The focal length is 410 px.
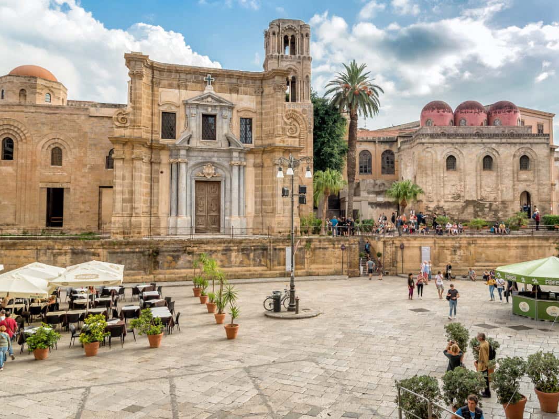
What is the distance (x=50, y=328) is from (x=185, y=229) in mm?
15484

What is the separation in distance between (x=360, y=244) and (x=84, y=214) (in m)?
21.5

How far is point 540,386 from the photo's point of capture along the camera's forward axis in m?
8.13

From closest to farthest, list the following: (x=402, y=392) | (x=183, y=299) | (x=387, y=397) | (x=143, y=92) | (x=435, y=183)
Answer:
1. (x=402, y=392)
2. (x=387, y=397)
3. (x=183, y=299)
4. (x=143, y=92)
5. (x=435, y=183)

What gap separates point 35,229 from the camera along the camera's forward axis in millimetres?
31311

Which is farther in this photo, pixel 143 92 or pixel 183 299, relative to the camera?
pixel 143 92

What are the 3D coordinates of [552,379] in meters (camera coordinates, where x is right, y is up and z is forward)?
(5.20, -3.24, 7.99)

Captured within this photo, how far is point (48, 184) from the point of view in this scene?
104ft

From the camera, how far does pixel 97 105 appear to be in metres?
39.5

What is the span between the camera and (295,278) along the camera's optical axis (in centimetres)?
2531

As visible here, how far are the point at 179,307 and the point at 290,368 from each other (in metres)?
8.73

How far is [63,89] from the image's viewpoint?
42410 millimetres

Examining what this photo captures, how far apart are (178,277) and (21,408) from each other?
52.7ft

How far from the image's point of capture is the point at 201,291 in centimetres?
1918

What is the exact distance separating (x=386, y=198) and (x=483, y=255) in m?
14.0

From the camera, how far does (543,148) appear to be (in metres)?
41.9

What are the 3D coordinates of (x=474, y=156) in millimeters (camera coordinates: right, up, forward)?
(19465, 5300, 41705)

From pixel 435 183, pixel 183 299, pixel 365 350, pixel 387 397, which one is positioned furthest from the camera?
pixel 435 183

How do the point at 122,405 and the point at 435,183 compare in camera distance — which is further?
the point at 435,183

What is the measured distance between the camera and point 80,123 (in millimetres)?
32230

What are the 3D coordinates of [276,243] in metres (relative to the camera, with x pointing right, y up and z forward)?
(-0.17, -2.10, 25.75)

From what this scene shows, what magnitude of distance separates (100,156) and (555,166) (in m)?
51.9
